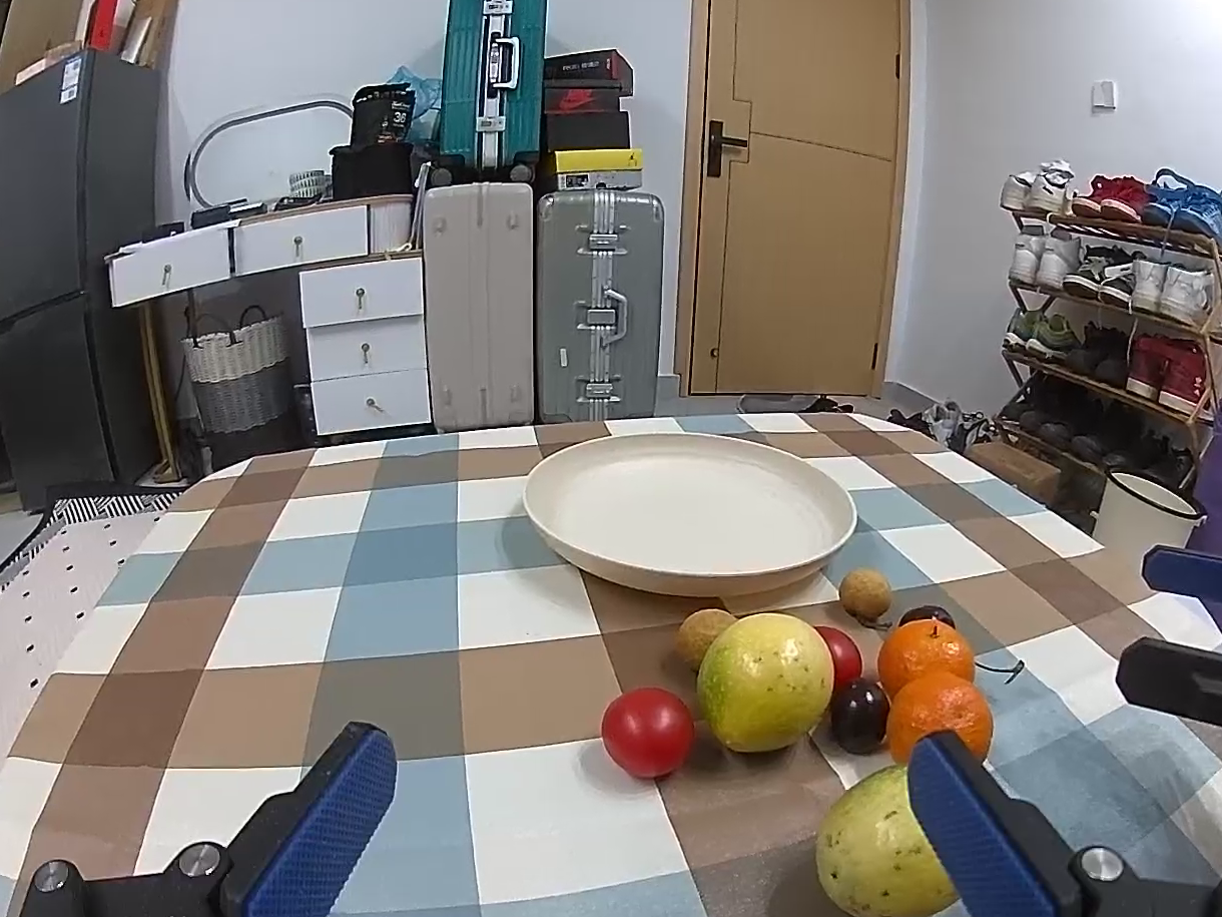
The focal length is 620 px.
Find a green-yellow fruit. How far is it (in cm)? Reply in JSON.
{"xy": [880, 869], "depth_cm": 16.7}
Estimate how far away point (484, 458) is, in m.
0.56
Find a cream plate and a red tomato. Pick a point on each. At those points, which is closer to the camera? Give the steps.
Cream plate: at (653, 512), depth ≈ 46.8 cm
Red tomato: at (647, 729), depth ≈ 24.3 cm
Comparison: 24.3 < 46.8
Closer: red tomato
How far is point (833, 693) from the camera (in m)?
0.28
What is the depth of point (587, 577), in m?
0.39
